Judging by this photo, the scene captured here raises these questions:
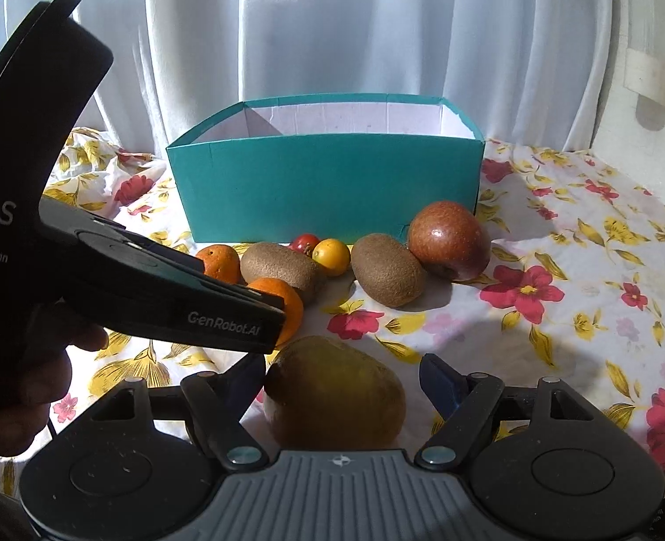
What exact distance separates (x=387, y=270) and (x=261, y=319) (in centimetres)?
12.3

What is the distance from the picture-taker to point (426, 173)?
25.2cm

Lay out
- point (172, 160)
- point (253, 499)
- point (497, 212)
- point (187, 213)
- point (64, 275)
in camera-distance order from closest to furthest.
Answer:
1. point (253, 499)
2. point (64, 275)
3. point (172, 160)
4. point (187, 213)
5. point (497, 212)

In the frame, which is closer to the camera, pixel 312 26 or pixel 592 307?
pixel 592 307

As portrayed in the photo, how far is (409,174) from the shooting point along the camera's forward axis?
0.254 metres

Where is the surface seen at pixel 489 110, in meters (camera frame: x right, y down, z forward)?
(0.290, -0.302, 0.513)

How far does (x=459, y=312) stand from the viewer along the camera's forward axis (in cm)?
23.7

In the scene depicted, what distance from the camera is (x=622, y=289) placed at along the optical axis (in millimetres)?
238

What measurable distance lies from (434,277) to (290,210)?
139 millimetres

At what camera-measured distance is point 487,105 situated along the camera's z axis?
0.508 meters

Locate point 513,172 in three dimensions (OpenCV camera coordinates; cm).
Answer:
(27.6, -15.1, 43.4)

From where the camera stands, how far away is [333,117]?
0.423m

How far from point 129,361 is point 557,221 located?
465 mm

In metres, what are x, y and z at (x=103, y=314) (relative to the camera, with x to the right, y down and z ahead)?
(-0.067, 0.012, 0.079)

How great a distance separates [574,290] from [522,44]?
46.7 cm

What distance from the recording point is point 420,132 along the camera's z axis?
16.47 inches

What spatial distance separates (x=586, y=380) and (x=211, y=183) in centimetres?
35.1

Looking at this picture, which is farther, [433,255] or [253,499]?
[433,255]

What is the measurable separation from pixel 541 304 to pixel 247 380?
240mm

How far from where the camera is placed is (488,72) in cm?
46.0

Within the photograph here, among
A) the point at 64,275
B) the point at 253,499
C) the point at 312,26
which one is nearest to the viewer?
the point at 253,499

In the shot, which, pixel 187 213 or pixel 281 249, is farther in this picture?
pixel 187 213

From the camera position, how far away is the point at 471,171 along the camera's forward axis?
0.246 metres
